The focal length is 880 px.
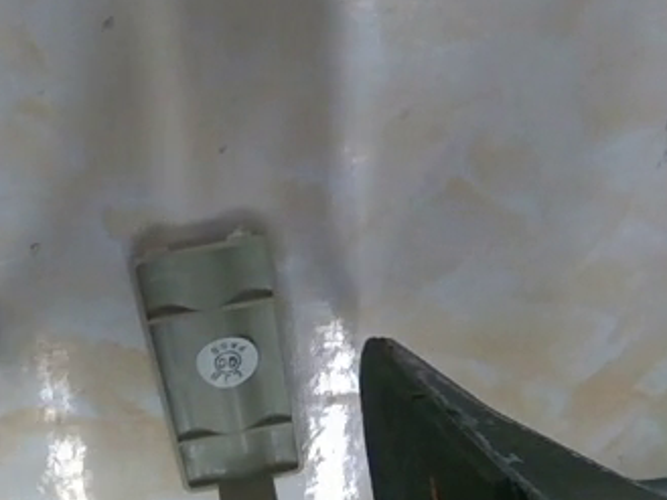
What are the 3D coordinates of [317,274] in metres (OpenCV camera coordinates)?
(-0.003, 0.004, 0.153)

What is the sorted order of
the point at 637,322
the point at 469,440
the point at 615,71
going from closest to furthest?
1. the point at 469,440
2. the point at 615,71
3. the point at 637,322

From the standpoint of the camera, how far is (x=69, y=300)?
0.474 ft

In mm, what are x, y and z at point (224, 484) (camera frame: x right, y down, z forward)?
(-22, 47, 174)

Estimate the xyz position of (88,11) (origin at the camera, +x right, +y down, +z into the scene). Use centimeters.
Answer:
(-3.5, -3.4, 12.0)

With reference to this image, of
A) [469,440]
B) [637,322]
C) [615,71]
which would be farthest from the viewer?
[637,322]

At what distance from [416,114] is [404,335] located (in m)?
0.04

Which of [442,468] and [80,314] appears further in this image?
[80,314]

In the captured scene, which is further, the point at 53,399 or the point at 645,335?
the point at 645,335

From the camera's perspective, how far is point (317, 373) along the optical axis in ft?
0.54

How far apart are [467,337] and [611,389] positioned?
3.5 cm

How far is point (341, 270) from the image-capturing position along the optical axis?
153mm

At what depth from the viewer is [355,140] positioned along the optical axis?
0.14 metres

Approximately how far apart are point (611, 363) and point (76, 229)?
0.346 feet

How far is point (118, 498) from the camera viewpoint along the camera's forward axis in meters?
0.17

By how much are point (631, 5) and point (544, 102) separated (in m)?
0.02

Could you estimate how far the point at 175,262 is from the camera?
0.14 m

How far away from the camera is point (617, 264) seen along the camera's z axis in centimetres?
16.6

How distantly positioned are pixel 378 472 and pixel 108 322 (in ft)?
0.17

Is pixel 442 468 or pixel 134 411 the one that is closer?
pixel 442 468

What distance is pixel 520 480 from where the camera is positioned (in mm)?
90

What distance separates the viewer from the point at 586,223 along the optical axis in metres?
0.16

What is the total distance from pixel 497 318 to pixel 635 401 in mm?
39
